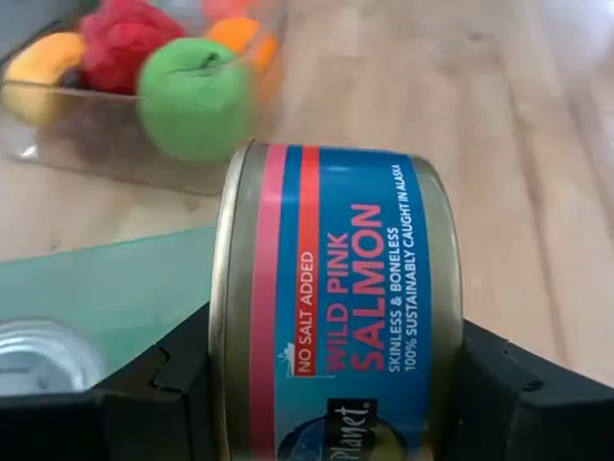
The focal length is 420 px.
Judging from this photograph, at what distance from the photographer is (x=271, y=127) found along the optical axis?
1.283ft

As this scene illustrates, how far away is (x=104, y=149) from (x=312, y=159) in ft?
0.903

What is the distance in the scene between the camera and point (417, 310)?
7.8 cm

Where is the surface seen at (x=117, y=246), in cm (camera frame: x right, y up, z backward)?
(-13.7, -1.2, -29.0)

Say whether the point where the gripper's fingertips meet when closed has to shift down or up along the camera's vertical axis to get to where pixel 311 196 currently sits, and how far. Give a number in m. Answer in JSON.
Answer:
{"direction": "up", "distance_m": 0.027}

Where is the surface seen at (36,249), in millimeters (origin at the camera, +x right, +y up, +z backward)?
(-196, -13, -286)

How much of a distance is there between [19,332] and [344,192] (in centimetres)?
24.1

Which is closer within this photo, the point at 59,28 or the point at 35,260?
the point at 35,260

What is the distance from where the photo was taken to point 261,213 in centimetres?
8.2

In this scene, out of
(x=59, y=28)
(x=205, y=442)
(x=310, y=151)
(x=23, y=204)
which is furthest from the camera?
(x=59, y=28)

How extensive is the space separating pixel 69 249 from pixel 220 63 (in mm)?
169

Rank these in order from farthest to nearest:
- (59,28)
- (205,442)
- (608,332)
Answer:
(59,28), (608,332), (205,442)

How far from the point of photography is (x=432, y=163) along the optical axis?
361 mm

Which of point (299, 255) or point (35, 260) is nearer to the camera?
point (299, 255)

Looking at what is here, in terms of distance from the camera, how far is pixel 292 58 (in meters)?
0.480

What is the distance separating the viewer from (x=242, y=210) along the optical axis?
83 millimetres

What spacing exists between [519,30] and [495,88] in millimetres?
161

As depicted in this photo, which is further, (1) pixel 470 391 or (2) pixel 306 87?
(2) pixel 306 87

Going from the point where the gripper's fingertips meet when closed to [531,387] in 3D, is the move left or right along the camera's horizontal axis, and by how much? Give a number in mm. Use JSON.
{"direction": "right", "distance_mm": 30}

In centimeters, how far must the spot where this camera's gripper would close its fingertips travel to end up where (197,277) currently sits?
18.2

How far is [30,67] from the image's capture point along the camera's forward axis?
1.096 feet

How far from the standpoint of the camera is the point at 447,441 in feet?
0.254

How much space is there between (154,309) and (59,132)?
161mm

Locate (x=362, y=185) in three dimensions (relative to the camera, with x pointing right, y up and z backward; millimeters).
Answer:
(11, 9, -86)

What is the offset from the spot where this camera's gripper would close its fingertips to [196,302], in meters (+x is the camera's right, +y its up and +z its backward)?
(-0.074, -0.026, -0.151)

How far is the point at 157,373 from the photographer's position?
0.063 m

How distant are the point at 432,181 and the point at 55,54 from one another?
36.9 cm
